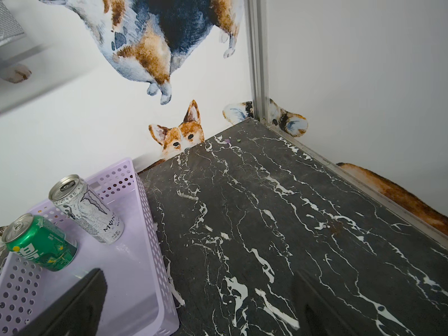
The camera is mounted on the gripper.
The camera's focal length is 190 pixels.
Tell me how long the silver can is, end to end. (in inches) Roughly 5.9 in.
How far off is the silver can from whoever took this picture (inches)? Roughly 12.0 in.
